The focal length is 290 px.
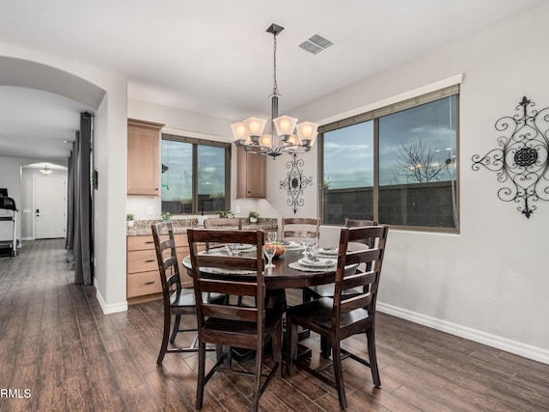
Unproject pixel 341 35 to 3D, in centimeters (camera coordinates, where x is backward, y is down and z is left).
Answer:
(-269, -158, -61)

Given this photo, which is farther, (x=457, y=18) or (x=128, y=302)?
(x=128, y=302)

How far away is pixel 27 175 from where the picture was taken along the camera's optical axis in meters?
9.48

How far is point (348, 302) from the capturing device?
1.76m

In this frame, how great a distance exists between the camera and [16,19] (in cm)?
242

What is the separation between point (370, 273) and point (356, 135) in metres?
2.52

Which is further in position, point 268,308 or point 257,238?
point 268,308

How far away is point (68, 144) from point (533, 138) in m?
8.42

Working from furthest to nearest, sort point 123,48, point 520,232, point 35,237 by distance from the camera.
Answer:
point 35,237
point 123,48
point 520,232

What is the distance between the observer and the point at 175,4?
2253 mm

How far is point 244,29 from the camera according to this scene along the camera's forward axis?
8.46 ft

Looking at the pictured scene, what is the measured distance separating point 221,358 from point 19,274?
5.07 meters

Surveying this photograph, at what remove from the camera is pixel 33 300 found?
144 inches

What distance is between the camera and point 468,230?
2.73 metres

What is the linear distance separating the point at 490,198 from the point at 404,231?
2.93 feet

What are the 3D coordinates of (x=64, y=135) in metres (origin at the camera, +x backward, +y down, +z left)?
(-6.09, -1.49, 4.46)

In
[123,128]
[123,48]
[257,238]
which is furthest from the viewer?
[123,128]

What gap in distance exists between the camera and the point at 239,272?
1.77 metres

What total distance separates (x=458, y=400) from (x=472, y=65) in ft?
9.05

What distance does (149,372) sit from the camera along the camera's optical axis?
2.07m

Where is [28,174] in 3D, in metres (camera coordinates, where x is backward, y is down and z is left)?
(-9.50, -1.05, 8.14)

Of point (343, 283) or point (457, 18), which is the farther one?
point (457, 18)

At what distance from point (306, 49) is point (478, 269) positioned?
8.71 feet
